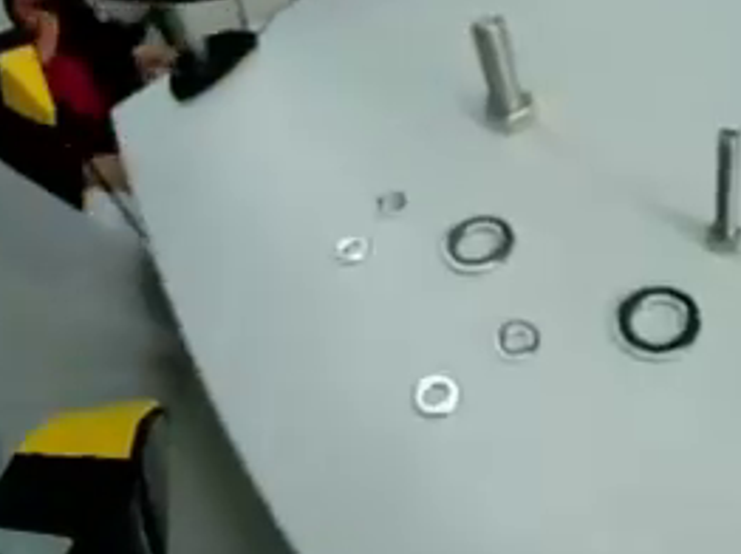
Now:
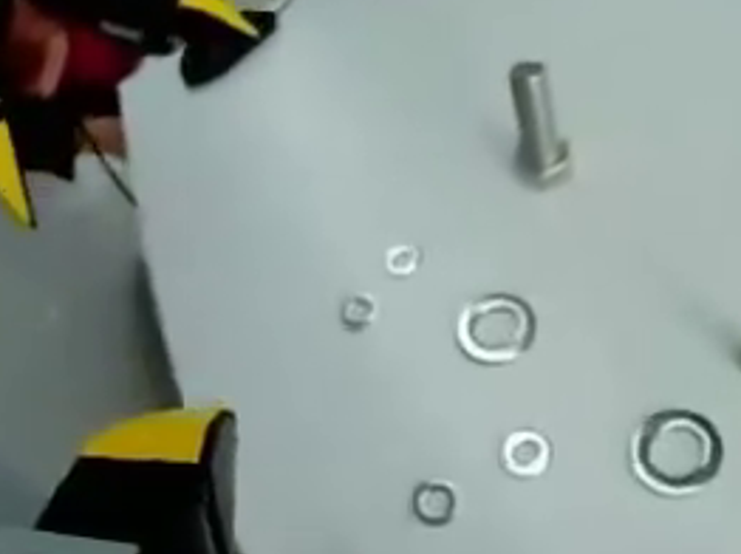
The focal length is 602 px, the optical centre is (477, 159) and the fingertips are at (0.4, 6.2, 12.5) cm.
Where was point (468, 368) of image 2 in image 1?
[455, 280]
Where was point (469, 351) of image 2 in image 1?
[455, 266]
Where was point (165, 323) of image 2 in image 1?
[168, 294]
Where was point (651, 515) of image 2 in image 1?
[637, 380]
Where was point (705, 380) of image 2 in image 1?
[675, 260]
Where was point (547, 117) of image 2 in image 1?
[509, 65]
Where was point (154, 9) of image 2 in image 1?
out of view
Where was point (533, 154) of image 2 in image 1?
[499, 102]
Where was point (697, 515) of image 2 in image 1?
[680, 376]
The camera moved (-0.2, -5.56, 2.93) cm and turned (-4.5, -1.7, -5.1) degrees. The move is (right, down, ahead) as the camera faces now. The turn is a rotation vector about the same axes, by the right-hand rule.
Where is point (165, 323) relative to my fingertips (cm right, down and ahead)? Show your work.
Same point in image 1: (168, 294)
Lens distortion: too large to triangulate
Depth ≈ 29.1 cm
Right of the camera ≈ -17.2 cm
Down from the camera ≈ 9.1 cm
From the fingertips = (right, down, depth) - fingertips = (-17.2, 9.1, 29.1) - (0.4, 6.2, 12.5) = (-17.6, 2.9, 16.6) cm
Between the fingers? no
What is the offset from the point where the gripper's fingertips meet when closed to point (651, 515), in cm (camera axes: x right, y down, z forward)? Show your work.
Same point in image 1: (637, 380)
Lens distortion: too large to triangulate
Depth ≈ 18.0 cm
Right of the camera ≈ 6.2 cm
Down from the camera ≈ 12.7 cm
From the fingertips = (right, down, depth) - fingertips = (6.2, 12.7, 18.0) - (0.4, 6.2, 12.5) = (5.8, 6.5, 5.5) cm
Between the fingers? no
